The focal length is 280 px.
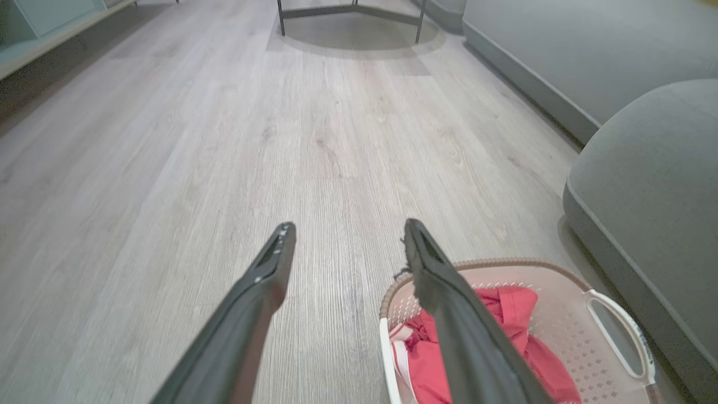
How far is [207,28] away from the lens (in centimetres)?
149.6

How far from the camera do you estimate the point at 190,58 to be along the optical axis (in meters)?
1.227

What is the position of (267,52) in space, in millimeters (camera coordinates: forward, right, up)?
(1285, -423, 662)

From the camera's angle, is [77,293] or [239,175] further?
[239,175]

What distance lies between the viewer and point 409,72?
1.182 metres

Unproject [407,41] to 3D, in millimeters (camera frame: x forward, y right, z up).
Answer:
(1451, 270, 804)

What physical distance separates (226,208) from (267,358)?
1.149ft

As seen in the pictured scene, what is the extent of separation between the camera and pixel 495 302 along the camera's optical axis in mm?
393

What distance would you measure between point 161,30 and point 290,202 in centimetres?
154.2

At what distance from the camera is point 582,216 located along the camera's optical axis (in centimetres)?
51.0

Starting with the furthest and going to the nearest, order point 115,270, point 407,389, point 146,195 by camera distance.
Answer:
1. point 146,195
2. point 115,270
3. point 407,389

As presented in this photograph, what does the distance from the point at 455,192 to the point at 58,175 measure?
3.464 feet

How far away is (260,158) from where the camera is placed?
762 mm

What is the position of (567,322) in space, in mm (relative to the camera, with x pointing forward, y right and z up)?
(364, 289, -180)

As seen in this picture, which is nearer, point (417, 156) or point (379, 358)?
point (379, 358)

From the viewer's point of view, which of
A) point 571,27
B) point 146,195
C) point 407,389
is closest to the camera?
point 407,389

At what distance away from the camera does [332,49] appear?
1.342m

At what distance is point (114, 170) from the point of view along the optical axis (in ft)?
2.347

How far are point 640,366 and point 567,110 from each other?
76.4cm

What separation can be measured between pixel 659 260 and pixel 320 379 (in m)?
0.536

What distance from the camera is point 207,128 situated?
2.791 feet

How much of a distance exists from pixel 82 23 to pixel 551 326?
181.3 cm
